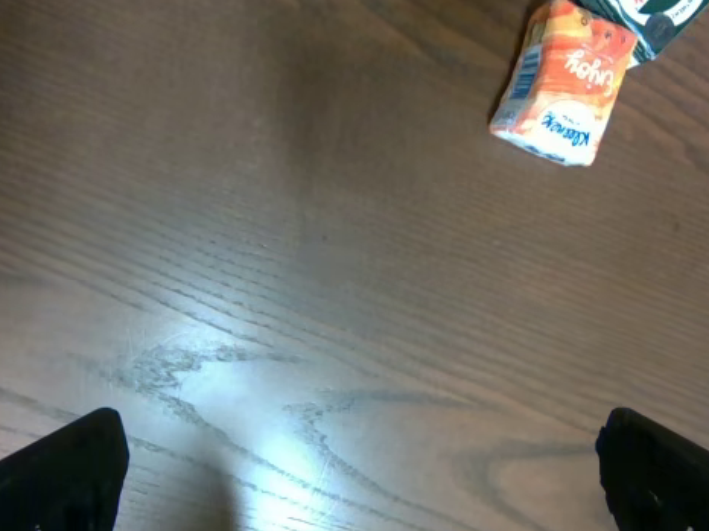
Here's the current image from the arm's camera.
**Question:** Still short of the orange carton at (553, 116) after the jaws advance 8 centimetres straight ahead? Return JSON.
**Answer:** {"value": true}

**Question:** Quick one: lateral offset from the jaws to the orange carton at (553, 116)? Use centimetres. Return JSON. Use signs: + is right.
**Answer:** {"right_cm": 10.0}

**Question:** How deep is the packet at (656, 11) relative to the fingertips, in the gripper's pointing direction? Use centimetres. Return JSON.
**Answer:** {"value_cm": 21.5}

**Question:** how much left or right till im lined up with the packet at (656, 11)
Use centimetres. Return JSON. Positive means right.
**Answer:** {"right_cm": 15.6}

